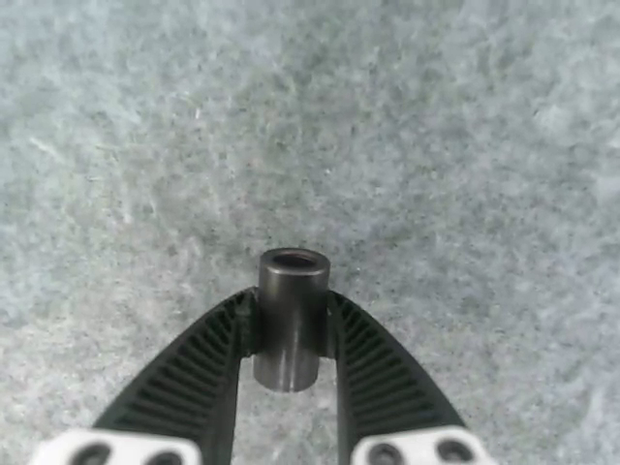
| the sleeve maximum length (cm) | 3.9 |
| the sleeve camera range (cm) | 11.1 |
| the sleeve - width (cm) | 1.7 |
